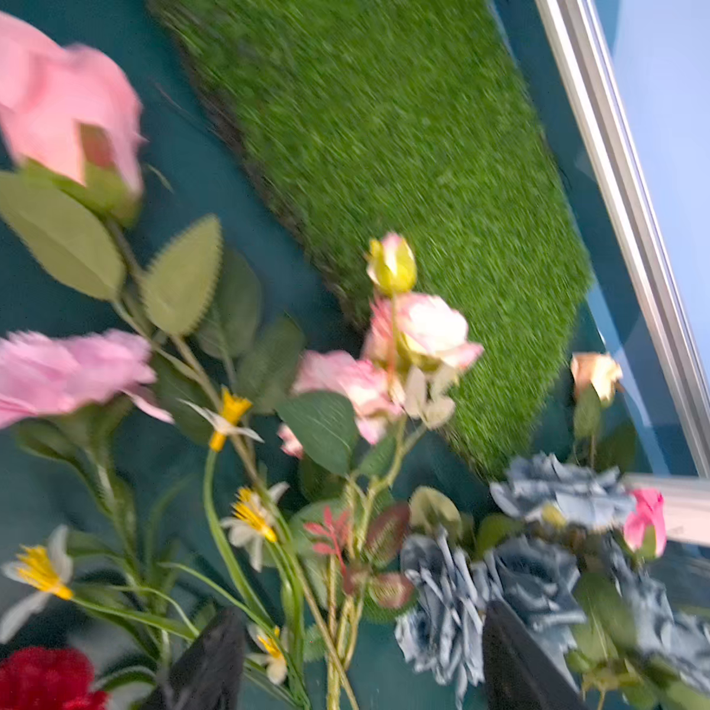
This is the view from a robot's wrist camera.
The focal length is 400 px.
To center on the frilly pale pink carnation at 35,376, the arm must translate left.
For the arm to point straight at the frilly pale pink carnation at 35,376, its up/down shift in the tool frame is 3.0 cm up.
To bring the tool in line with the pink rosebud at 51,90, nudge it left.
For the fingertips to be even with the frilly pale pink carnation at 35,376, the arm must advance 5.7 cm.
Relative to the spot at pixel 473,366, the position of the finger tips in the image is lower.
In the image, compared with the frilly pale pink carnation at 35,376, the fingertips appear lower.
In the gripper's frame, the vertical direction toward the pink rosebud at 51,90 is up.
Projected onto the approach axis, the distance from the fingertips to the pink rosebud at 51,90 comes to 10.2 cm.
